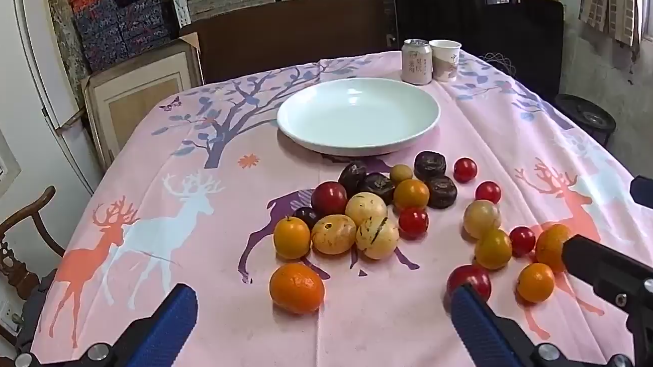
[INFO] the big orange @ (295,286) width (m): 0.046
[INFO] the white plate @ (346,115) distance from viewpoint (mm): 508
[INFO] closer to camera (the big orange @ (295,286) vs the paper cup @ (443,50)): big orange
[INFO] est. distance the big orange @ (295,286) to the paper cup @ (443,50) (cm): 56.3
